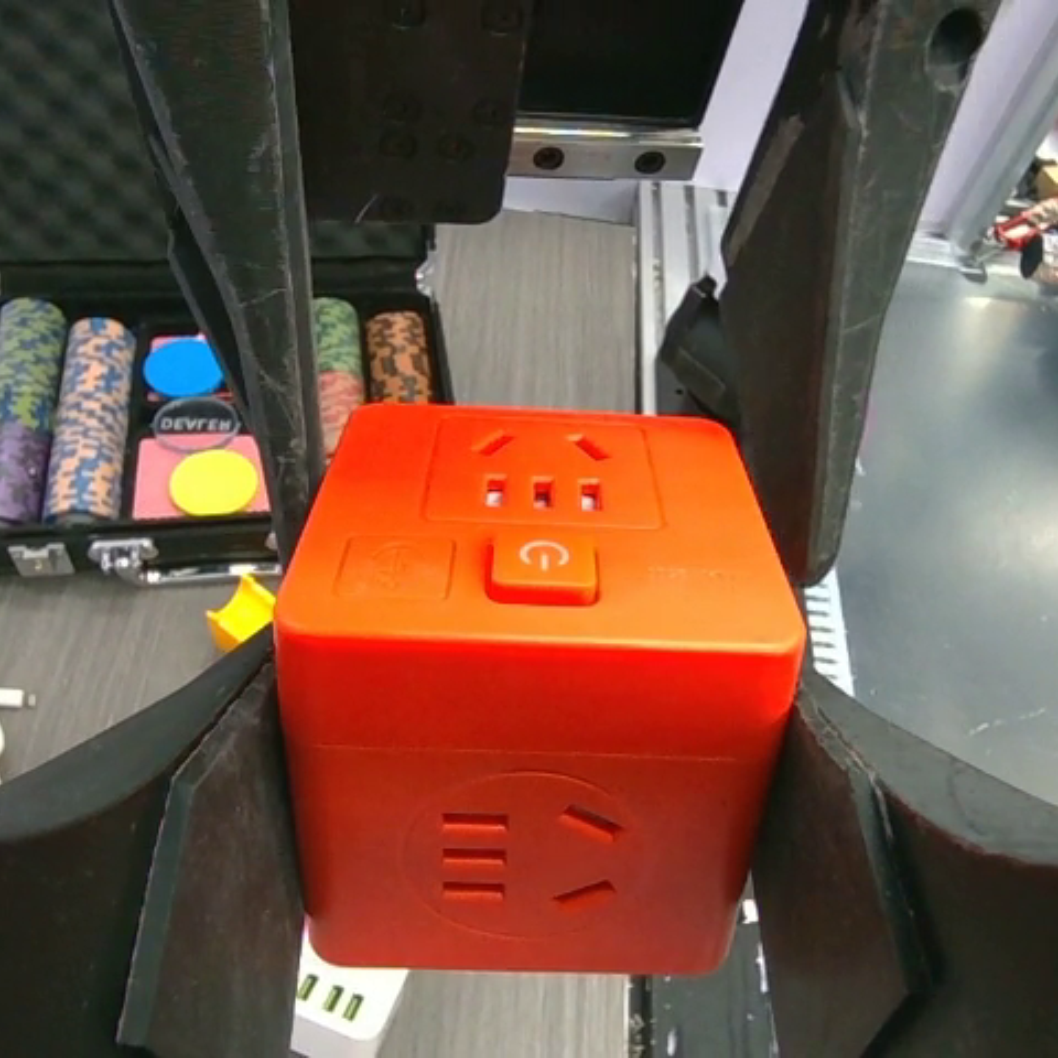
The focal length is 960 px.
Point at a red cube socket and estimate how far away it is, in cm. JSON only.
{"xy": [543, 629], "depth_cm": 10.2}
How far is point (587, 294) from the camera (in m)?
0.757
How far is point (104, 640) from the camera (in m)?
0.533
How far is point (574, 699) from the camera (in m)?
0.104
